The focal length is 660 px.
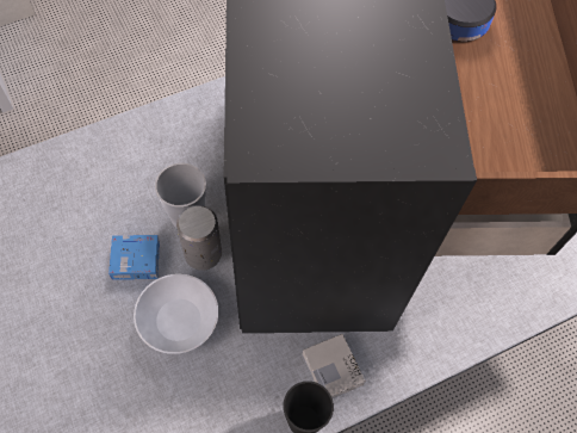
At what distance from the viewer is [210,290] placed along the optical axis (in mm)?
1088

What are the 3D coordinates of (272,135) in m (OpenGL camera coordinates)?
(-0.017, 0.084, -0.693)

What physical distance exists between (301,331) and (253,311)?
124 mm

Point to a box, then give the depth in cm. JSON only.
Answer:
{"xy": [334, 366], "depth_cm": 104.6}

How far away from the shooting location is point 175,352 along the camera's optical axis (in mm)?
1036

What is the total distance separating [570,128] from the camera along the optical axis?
85.2 cm

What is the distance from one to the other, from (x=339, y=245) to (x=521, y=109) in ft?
0.990

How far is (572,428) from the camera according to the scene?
1745 mm

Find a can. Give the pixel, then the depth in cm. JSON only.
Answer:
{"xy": [199, 237], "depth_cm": 103.9}

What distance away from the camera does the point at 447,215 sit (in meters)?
0.740

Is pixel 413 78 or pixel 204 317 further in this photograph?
pixel 204 317

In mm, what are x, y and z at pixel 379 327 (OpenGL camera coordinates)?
(150, -183, -1085)

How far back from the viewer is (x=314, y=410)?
103.4cm

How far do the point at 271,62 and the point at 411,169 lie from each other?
19.9 centimetres

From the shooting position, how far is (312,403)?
40.03 inches

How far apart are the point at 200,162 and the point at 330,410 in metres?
0.541

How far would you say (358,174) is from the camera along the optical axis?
67.3 centimetres
